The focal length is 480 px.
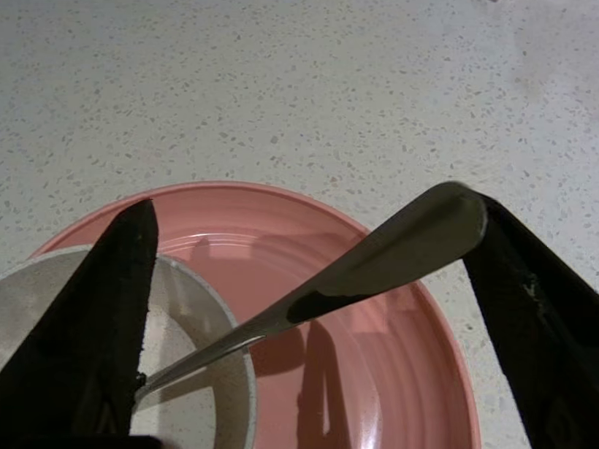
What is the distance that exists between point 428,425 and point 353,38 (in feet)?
0.816

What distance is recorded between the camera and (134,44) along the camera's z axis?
311mm

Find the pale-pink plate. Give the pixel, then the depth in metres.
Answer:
(384, 376), 0.201 metres

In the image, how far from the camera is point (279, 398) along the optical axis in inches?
7.89

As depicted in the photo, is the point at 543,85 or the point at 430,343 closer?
the point at 430,343

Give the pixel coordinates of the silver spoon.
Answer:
(384, 259)

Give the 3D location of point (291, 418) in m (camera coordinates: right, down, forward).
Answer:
(-0.004, 0.081, 0.197)

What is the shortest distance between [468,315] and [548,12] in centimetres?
25.6

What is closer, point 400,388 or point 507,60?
point 400,388

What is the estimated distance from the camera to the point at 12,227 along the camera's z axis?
23.6 centimetres

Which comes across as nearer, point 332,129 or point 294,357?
point 294,357

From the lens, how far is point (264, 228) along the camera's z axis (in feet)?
0.764

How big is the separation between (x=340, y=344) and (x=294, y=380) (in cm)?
2.5

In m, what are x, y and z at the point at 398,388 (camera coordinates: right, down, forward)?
(0.041, 0.068, 0.198)

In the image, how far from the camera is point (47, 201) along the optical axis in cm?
24.6

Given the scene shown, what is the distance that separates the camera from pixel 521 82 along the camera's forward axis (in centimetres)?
31.9

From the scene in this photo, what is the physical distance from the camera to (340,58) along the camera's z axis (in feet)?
1.044

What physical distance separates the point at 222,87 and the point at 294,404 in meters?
0.195

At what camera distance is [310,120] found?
28.9cm
